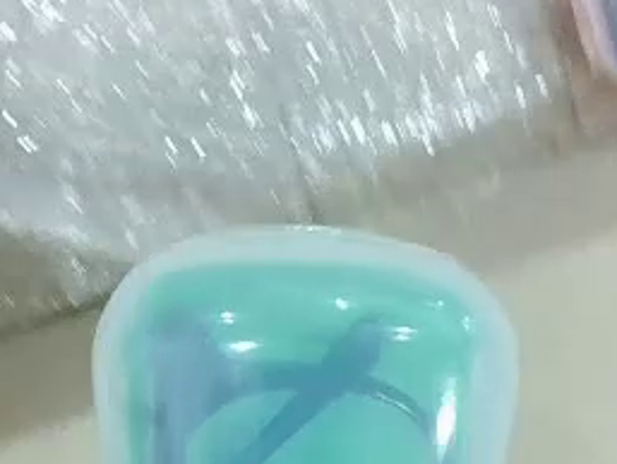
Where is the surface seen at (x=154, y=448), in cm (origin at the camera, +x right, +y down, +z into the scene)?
(-2.1, 2.9, 11.3)

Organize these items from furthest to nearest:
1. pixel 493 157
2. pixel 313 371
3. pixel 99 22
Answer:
pixel 493 157, pixel 99 22, pixel 313 371

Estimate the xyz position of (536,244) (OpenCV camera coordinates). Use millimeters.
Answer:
(58, 2, 216)

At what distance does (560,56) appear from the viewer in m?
0.28

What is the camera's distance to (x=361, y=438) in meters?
0.11

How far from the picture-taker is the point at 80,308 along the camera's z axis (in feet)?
0.92

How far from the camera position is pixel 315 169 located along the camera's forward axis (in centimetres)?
28.3

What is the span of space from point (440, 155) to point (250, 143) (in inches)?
2.49

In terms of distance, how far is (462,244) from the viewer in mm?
229

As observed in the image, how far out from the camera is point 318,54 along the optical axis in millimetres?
273

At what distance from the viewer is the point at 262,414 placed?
0.366 ft

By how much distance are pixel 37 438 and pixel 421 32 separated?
17.2 centimetres

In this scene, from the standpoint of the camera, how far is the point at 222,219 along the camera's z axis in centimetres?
28.1

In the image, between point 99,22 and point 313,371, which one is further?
point 99,22

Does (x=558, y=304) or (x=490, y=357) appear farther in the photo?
(x=558, y=304)

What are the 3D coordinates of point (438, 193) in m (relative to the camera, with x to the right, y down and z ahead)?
(0.042, -0.013, 0.280)

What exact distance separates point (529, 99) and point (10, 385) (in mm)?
189

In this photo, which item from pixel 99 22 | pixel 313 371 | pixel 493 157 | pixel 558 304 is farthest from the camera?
pixel 493 157

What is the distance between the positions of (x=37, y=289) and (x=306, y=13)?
12.5 cm

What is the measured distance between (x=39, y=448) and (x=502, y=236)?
129 mm

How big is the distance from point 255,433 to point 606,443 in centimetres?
14.2

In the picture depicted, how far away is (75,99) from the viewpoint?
0.867 ft
